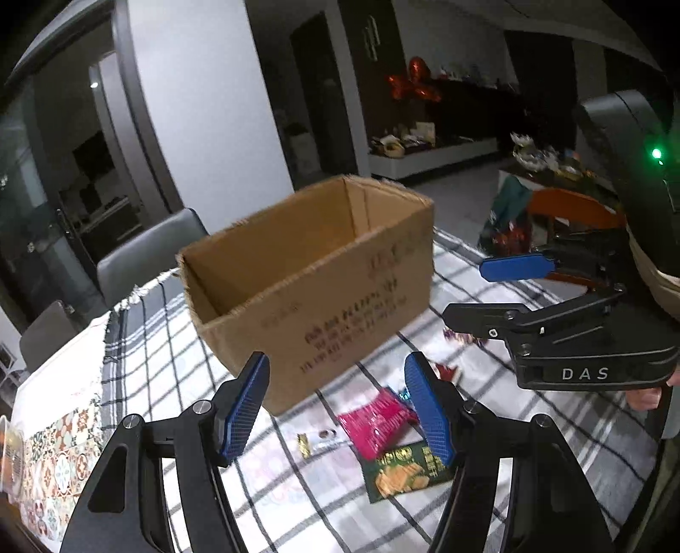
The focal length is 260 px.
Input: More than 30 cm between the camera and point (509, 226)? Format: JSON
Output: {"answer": true}
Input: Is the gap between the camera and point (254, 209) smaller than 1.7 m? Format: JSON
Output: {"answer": true}
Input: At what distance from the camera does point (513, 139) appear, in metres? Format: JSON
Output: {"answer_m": 1.385}
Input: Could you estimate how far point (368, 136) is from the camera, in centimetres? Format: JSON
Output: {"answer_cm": 222.6}
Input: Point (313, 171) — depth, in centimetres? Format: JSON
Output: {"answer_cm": 340.2}
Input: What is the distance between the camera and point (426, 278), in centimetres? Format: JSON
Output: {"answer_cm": 28.2}
